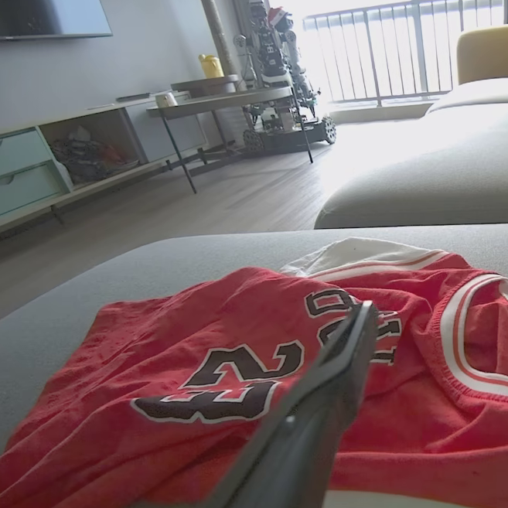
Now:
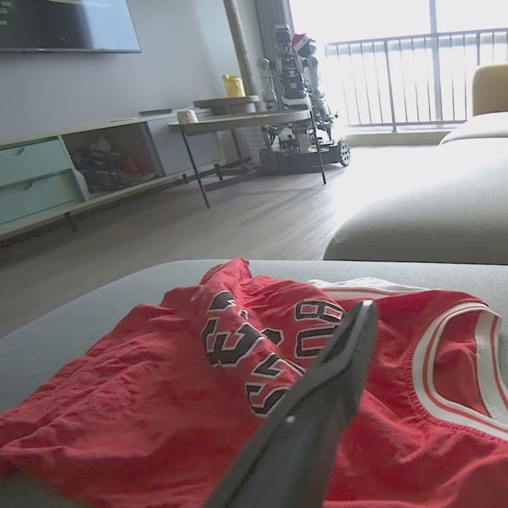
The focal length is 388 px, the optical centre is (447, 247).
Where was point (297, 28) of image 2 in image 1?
[271, 2]
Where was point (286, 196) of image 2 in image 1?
[273, 177]
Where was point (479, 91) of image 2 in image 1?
[463, 59]
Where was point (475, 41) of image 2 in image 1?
[457, 6]
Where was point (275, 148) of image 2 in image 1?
[258, 128]
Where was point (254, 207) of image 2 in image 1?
[242, 189]
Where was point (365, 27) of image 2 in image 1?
out of view
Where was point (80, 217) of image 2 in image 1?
[66, 210]
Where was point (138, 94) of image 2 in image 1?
[112, 80]
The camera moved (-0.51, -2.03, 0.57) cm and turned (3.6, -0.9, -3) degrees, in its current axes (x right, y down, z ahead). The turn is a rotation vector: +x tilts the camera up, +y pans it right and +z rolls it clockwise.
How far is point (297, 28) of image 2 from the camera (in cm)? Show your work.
Same point in image 1: (271, 2)
Lens distortion: too large to triangulate
Depth by eye ~ 362.8 cm
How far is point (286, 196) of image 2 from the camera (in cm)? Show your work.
Same point in image 1: (273, 177)
Lens distortion: small
Without the rotation = (273, 177) rotated by (-3.6, 0.9, 3) degrees = (285, 194)
Parallax in y = 194 - 196 = -2 px, too small to triangulate
Depth by eye ~ 229.9 cm
